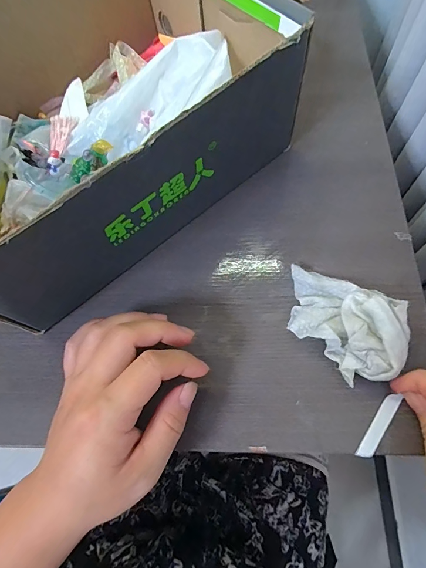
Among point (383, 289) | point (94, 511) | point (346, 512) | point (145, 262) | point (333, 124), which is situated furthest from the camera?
point (346, 512)

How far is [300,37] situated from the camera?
0.677 feet

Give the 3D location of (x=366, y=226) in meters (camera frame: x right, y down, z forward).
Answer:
(0.128, -0.048, 0.276)

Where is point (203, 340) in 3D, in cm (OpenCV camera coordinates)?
(-0.7, 4.3, 25.5)

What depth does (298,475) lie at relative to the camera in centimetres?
40.7

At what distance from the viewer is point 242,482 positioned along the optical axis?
41.7cm

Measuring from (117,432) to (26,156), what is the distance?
21.9cm

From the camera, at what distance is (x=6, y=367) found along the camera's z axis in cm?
26.1

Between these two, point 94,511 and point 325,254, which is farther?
point 325,254

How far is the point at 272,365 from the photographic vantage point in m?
0.24

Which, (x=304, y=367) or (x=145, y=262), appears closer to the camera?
(x=304, y=367)

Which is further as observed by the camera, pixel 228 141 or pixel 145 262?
pixel 145 262

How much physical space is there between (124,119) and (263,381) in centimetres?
24.4

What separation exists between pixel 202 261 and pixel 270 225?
66 mm

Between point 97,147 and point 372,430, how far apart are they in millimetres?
272

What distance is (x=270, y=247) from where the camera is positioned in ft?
0.90

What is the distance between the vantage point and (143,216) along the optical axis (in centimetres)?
24.2

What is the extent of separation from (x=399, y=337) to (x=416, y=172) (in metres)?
0.28

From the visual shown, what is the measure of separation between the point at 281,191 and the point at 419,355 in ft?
0.55

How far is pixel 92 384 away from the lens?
19.2 centimetres

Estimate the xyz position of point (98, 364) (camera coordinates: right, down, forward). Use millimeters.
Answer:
(-69, 48, 198)

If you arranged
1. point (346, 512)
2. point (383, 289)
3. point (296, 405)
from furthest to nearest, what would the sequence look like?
point (346, 512)
point (383, 289)
point (296, 405)

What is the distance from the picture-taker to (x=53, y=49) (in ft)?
1.09
